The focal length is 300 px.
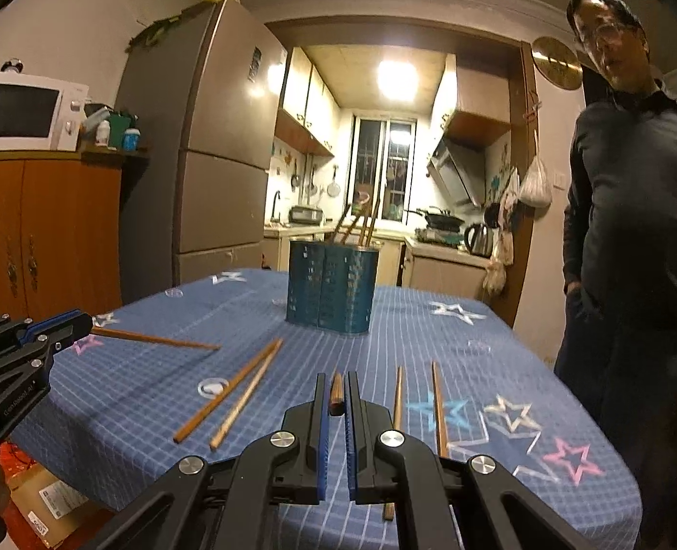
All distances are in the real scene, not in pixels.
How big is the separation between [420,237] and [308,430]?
2.314m

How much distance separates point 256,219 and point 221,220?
0.867ft

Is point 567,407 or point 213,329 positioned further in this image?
point 213,329

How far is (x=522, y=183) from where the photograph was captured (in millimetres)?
1217

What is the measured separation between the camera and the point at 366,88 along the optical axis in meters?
2.715

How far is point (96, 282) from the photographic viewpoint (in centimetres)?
76.9

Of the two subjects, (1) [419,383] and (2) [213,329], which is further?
(2) [213,329]

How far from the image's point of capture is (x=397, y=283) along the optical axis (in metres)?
3.085

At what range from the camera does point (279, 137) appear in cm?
266.8

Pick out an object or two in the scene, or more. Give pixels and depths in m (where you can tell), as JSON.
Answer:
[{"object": "table", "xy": [505, 360], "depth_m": 0.415}, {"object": "bystander", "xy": [646, 224]}, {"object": "teal slotted utensil holder", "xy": [332, 287], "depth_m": 0.467}]

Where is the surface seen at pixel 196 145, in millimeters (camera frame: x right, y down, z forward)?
(-472, -447, 863)

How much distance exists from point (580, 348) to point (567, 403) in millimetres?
299

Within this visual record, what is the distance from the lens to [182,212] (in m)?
0.872

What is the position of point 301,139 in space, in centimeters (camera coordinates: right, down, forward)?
(-35.8, -135.1, 272.9)

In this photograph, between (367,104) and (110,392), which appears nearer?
(110,392)

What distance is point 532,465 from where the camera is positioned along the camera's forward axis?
0.185 m

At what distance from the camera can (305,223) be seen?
3.307 metres

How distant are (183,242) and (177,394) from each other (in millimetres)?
773
